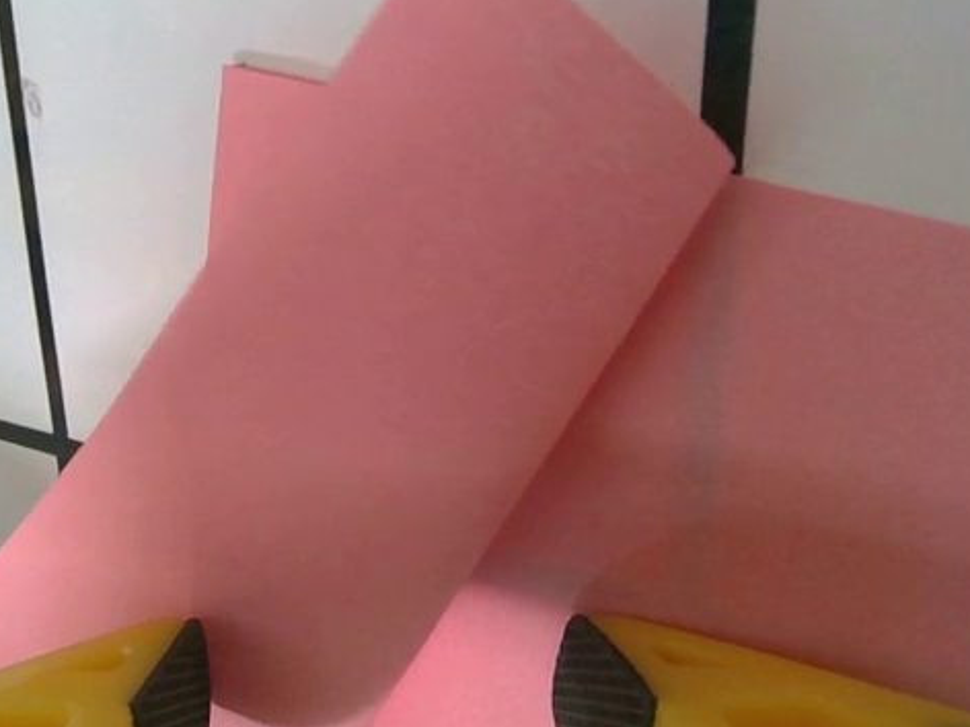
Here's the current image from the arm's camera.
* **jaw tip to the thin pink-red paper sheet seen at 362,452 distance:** 1.1 inches.
